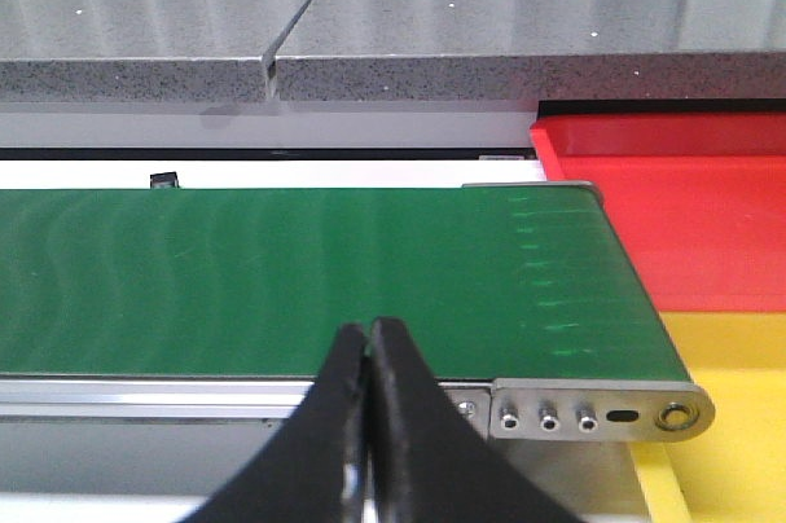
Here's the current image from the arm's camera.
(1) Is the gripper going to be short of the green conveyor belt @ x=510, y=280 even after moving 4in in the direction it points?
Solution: yes
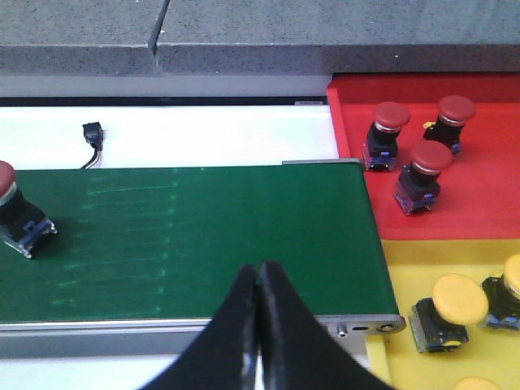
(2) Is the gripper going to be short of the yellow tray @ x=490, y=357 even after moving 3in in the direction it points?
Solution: yes
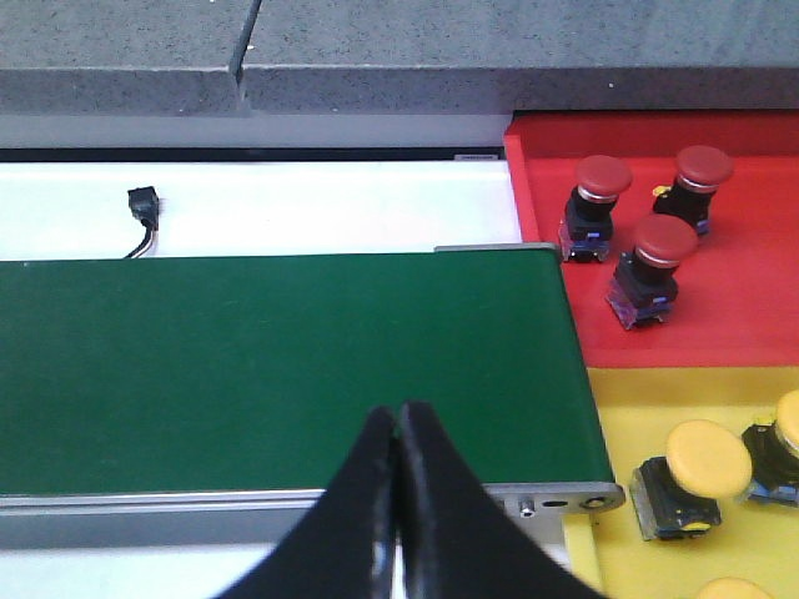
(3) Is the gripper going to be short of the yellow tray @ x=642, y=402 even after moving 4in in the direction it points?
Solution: yes
